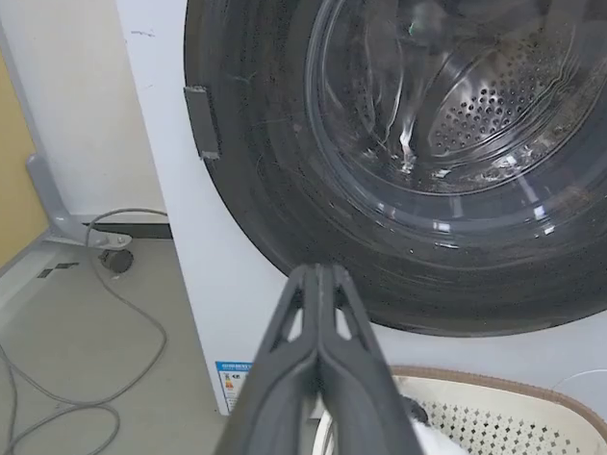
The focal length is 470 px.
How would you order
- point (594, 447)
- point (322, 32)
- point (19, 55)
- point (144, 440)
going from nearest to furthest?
point (322, 32) → point (594, 447) → point (144, 440) → point (19, 55)

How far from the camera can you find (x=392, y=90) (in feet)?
1.475

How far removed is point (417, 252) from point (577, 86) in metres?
0.214

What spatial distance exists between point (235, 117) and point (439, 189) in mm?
220

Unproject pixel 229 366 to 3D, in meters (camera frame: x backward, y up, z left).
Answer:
(-0.610, -0.182, 0.096)

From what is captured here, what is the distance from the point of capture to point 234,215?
453 millimetres

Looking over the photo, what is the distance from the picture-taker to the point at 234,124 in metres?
0.409

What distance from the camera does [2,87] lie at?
967 mm

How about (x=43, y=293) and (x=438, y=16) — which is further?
(x=43, y=293)

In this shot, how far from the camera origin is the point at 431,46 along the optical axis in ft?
1.391

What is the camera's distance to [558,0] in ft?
1.253

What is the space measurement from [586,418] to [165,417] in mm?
574

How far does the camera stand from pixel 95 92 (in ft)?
3.305

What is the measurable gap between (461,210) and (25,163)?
3.105 ft

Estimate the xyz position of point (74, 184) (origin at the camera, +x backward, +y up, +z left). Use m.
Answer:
(-1.131, 0.100, 0.533)

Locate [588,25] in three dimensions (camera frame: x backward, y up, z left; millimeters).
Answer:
(-389, 172, -242)

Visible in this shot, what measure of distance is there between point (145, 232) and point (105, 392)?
47.7 centimetres

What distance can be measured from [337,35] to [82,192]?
0.916 meters

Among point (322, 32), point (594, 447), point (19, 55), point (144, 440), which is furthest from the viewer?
point (19, 55)

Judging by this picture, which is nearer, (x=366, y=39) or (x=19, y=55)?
(x=366, y=39)

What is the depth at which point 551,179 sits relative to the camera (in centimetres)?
45.7

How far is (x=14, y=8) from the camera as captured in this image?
0.935 m

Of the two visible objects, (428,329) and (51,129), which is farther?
(51,129)
